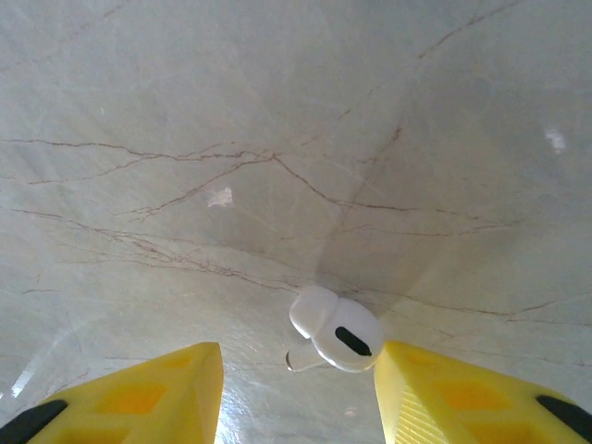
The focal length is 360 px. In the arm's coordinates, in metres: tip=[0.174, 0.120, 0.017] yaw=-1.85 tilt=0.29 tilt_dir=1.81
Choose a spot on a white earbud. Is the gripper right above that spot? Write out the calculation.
White earbud: at (346, 333)
Going straight down, the gripper lands at: (302, 341)
Gap right in the image: about 0.011 m
Gap up in the image: about 0.009 m
Image right, in the arm's axes = (cos(yaw), sin(yaw)) = (cos(-1.85), sin(-1.85)) = (-0.276, -0.961)
Image up, in the arm's axes = (-sin(yaw), cos(yaw)) = (0.961, -0.276)
Move = gap right * image right + gap up * image up = 0.011 * (-0.276, -0.961) + 0.009 * (0.961, -0.276) = (0.006, -0.013) m
Goal = tip + move = (0.174, 0.120) + (0.006, -0.013) = (0.180, 0.107) m
Length of the move = sqrt(0.006^2 + (-0.013)^2) = 0.014 m
Lined up (within 0.02 m)? 0.014 < 0.02, so yes
